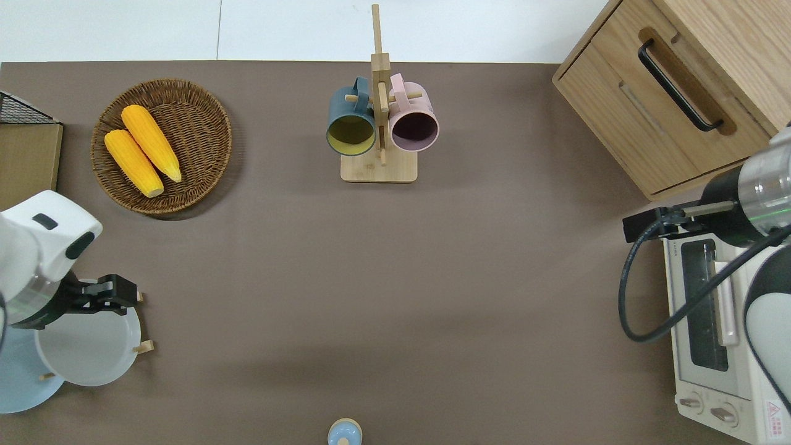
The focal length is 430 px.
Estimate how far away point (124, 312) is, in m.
0.557
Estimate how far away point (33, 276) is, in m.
0.370
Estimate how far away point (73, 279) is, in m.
0.452
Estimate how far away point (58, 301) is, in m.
0.427
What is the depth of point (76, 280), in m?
0.460
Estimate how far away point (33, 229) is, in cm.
39.2
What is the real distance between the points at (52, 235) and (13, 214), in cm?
4.0
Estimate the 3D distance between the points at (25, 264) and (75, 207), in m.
0.079
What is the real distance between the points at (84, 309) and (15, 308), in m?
0.122
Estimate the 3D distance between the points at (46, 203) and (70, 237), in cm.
4.5
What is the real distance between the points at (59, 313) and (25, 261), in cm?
10.7
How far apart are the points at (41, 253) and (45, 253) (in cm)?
0.4
